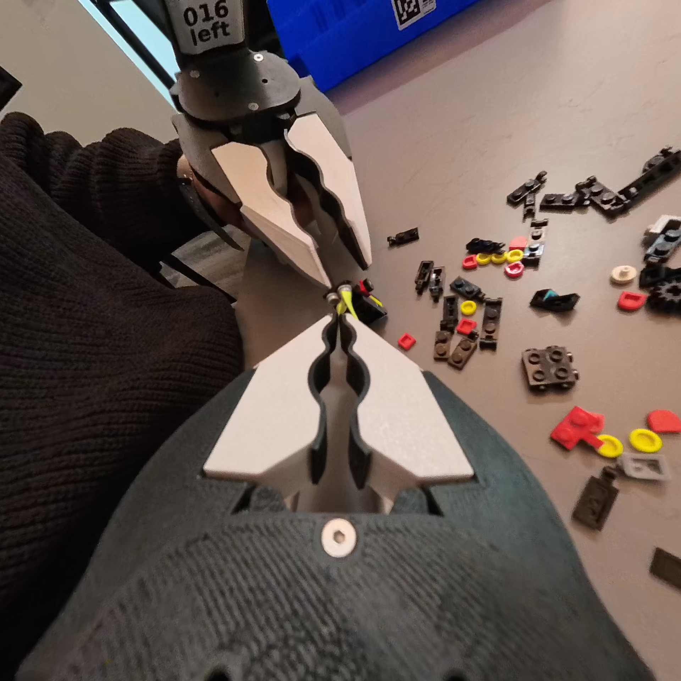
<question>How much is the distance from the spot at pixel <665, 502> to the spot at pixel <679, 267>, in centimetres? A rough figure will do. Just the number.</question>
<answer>10</answer>
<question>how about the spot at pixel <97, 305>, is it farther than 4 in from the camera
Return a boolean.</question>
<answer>True</answer>
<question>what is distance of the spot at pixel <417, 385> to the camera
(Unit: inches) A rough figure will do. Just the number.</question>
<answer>3</answer>
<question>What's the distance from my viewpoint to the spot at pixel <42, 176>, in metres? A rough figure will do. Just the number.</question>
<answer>0.27</answer>
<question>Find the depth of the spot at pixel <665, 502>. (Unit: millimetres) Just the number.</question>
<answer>97</answer>
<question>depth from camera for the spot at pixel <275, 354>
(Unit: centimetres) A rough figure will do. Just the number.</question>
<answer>10</answer>
